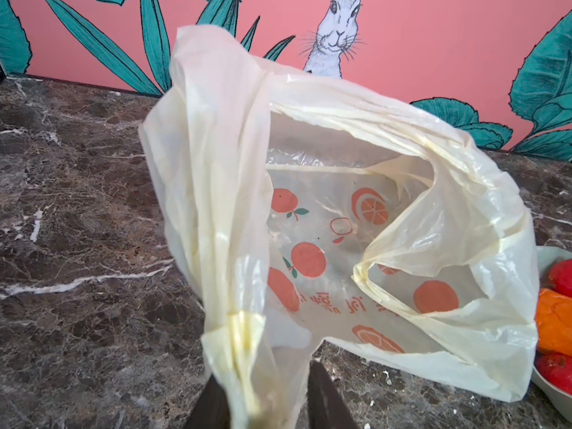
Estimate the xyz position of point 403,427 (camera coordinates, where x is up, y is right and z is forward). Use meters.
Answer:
(-0.189, 0.110, 0.290)

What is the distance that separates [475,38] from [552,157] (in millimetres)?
354

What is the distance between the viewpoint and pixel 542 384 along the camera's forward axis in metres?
0.32

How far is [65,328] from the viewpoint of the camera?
0.849 ft

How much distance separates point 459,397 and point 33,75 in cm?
72.2

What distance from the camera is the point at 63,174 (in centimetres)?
34.9

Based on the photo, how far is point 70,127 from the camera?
15.53 inches

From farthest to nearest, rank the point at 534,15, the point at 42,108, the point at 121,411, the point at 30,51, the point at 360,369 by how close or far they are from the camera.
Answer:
the point at 534,15, the point at 30,51, the point at 42,108, the point at 360,369, the point at 121,411

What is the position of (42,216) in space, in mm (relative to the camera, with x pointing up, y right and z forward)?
(-2, -271, 312)

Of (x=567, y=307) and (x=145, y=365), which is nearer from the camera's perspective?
(x=145, y=365)

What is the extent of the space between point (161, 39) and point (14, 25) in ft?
0.71

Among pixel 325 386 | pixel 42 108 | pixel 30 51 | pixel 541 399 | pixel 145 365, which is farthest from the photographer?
pixel 30 51

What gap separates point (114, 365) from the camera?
0.832 ft

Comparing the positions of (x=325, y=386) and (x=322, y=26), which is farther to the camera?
(x=322, y=26)

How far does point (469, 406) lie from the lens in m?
0.32

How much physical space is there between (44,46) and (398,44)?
1.885ft

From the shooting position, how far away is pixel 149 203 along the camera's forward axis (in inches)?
14.06

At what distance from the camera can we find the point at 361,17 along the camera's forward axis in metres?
0.46

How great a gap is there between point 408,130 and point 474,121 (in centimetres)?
53.9

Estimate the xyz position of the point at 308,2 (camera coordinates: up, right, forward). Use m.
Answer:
(0.298, 0.033, 0.442)

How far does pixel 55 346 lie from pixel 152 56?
1.375ft

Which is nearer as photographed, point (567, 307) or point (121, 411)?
point (121, 411)

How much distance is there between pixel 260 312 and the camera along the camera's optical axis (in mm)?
91
